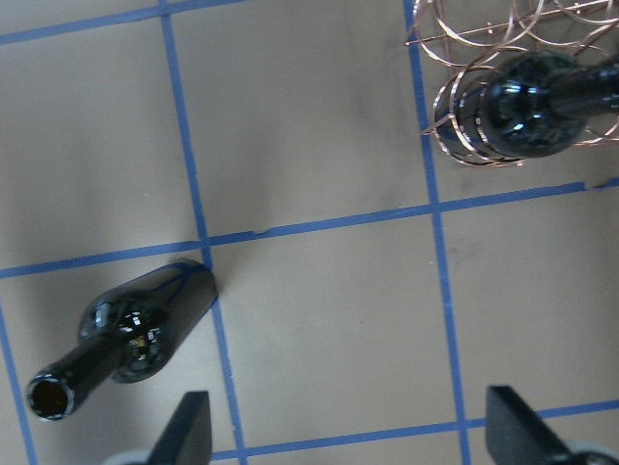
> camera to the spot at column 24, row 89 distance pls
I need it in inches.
18.5in
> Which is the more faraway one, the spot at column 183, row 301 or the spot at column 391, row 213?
the spot at column 391, row 213
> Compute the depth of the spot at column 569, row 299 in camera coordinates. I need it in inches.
18.7in
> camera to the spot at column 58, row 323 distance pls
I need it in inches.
19.6in
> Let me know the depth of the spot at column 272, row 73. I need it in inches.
18.1in
